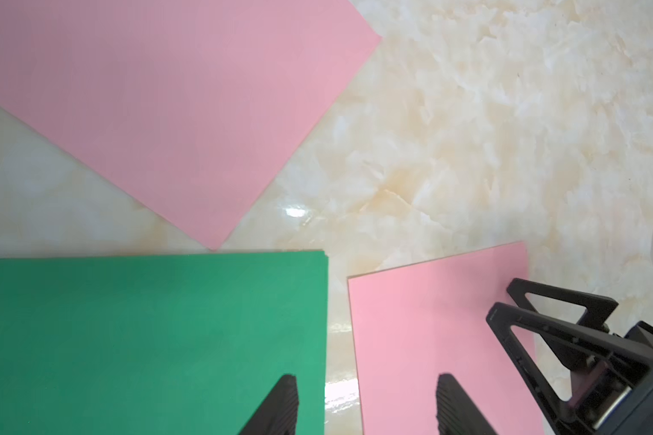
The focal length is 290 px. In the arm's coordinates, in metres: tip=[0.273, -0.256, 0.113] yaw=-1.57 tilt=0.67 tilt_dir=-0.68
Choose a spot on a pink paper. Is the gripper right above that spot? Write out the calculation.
Pink paper: at (177, 80)
Going straight down, the gripper lands at: (298, 317)
Gap right in the picture ≈ -0.068 m
Gap up in the picture ≈ 0.133 m
Picture right, in the arm's axes = (cos(yaw), sin(yaw)) = (cos(-1.57), sin(-1.57)) = (0.001, -1.000)
Picture up, in the arm's axes = (-sin(yaw), cos(yaw)) = (1.000, 0.001)
Move = gap right × picture right + gap up × picture up = -0.068 × (0.001, -1.000) + 0.133 × (1.000, 0.001) = (0.133, 0.068) m
New position = tip + move = (0.273, -0.256) + (0.133, 0.068) = (0.406, -0.188) m
Length of the move = √(0.133² + 0.068²) = 0.149 m
Lined up (within 0.02 m)? 0.149 ≥ 0.02, so no
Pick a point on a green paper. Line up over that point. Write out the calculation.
Green paper: at (126, 359)
Going straight down, the gripper lands at: (298, 317)
Gap right in the picture ≈ -0.088 m
Gap up in the picture ≈ -0.011 m
Picture right, in the arm's axes = (cos(yaw), sin(yaw)) = (cos(-1.57), sin(-1.57)) = (0.001, -1.000)
Picture up, in the arm's axes = (-sin(yaw), cos(yaw)) = (1.000, 0.001)
Move = gap right × picture right + gap up × picture up = -0.088 × (0.001, -1.000) + (-0.011) × (1.000, 0.001) = (-0.011, 0.088) m
New position = tip + move = (0.273, -0.256) + (-0.011, 0.088) = (0.262, -0.168) m
Length of the move = √((-0.011)² + 0.088²) = 0.089 m
Lined up already (within 0.02 m)? 0.089 ≥ 0.02, so no
